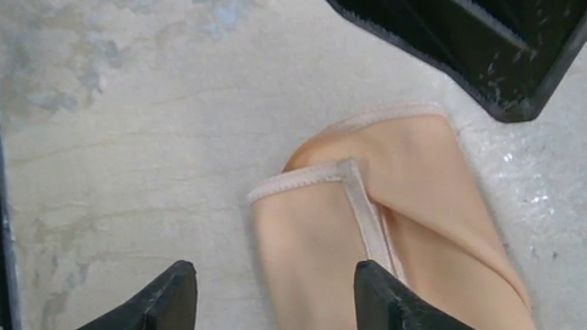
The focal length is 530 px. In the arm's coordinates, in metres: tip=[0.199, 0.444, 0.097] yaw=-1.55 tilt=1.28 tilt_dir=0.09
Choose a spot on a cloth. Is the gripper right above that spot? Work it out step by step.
Cloth: pixel (375, 199)
Going straight down, the gripper lands at: (316, 316)
Offset right in the picture ≈ 0.027 m
Offset up in the picture ≈ 0.044 m
Picture right, in the arm's axes = (cos(yaw), sin(yaw)) = (cos(-1.55), sin(-1.55)) = (0.021, -1.000)
Picture up, in the arm's axes = (-sin(yaw), cos(yaw)) = (1.000, 0.021)
Move = offset right × picture right + offset up × picture up = 0.027 × (0.021, -1.000) + 0.044 × (1.000, 0.021) = (0.045, -0.026) m
Goal = tip + move = (0.199, 0.444) + (0.045, -0.026) = (0.244, 0.418) m
Length of the move = √(0.045² + (-0.026)²) = 0.052 m
Lined up (within 0.02 m)? 0.052 ≥ 0.02, so no
